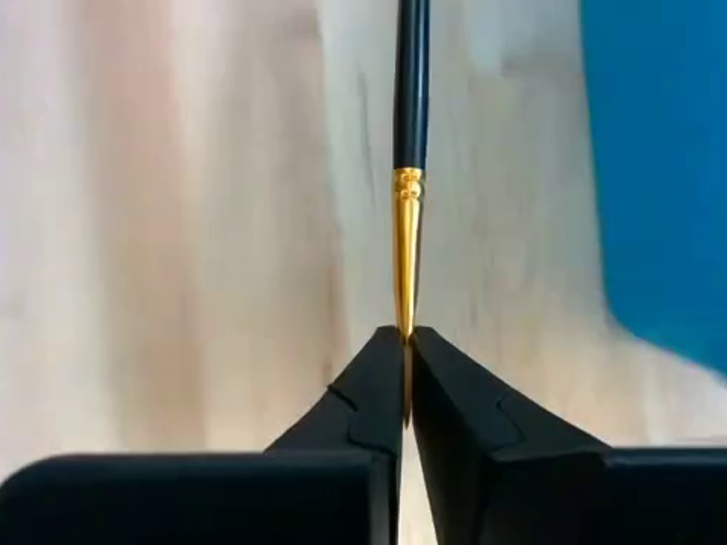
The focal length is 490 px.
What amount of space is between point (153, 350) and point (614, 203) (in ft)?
0.47

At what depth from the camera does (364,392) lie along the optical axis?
0.244 feet

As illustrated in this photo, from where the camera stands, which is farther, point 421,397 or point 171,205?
point 171,205

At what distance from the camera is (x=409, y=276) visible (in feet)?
0.34

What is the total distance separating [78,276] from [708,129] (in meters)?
0.20

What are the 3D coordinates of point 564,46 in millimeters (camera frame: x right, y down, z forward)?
(62, -70, 151)

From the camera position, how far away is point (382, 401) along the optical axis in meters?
0.07

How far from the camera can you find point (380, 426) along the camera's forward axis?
0.213ft

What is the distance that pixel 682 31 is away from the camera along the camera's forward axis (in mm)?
154

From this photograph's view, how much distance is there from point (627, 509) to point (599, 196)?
0.434 ft

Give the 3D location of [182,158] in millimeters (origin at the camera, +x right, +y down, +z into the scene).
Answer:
(-52, -33, 143)

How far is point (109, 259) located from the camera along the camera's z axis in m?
0.14

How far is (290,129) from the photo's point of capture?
145mm

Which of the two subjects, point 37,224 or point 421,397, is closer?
point 421,397

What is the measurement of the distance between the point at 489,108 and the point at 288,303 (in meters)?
0.08

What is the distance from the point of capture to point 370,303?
146mm

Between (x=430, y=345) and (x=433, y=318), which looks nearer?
(x=430, y=345)
